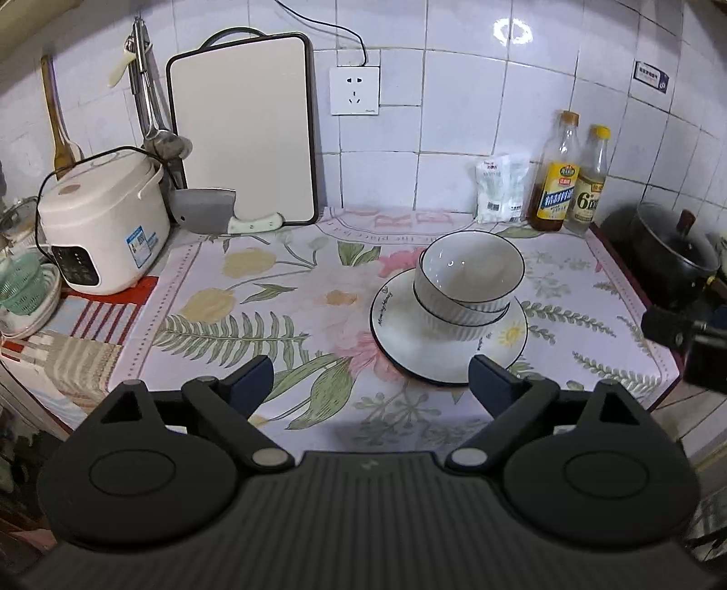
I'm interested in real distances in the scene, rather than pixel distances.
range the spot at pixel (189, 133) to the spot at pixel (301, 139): 22.0 centimeters
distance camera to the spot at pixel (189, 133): 53.0 centimeters
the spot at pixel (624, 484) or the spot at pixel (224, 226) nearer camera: the spot at pixel (624, 484)
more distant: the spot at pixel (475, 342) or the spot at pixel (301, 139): the spot at pixel (301, 139)
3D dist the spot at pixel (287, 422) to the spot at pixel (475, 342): 24.7 centimeters
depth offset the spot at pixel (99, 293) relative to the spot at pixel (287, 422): 11.1 centimeters
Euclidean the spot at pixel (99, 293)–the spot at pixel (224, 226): 28.2 centimeters
